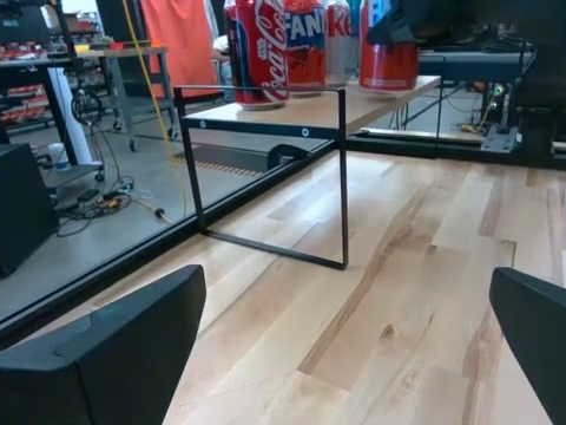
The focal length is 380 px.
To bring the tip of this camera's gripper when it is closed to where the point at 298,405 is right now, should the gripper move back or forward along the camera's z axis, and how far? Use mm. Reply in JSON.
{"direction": "forward", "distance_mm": 150}

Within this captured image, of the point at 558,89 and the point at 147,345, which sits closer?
the point at 147,345

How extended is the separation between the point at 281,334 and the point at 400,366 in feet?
0.331

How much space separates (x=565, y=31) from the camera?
27.2cm

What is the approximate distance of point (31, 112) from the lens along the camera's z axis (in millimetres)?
3684

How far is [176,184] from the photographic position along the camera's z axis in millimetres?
3222

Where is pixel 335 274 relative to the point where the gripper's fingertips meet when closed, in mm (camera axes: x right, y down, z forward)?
(36, 44, 286)

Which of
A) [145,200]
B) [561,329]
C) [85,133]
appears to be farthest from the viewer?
[85,133]

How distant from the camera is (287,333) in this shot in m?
0.323

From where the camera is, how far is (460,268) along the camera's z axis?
14.88 inches

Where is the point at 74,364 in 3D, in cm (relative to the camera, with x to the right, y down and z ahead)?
(-3.1, 2.3, 5.9)

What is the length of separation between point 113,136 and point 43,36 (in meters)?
1.485

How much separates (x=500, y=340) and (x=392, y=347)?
0.086 meters

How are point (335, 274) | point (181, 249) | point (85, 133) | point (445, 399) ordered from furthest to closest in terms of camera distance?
point (85, 133) → point (181, 249) → point (335, 274) → point (445, 399)

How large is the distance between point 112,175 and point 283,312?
3578mm

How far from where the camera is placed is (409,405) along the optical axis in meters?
0.247

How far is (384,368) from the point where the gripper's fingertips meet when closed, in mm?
202

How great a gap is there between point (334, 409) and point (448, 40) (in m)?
0.382

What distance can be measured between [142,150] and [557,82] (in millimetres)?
4202

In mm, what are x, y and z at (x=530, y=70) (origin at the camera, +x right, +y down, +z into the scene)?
(378, -218, 552)

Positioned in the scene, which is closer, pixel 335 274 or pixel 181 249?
pixel 335 274

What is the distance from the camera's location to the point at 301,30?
46.4 centimetres

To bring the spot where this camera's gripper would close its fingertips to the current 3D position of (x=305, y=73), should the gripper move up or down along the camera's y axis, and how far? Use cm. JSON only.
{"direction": "up", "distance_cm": 19.8}

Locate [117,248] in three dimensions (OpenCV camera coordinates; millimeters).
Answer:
(-960, 211, 2306)

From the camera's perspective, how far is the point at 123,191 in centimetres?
311.7

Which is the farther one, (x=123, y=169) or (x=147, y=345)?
(x=123, y=169)

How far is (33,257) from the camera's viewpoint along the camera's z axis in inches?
90.18
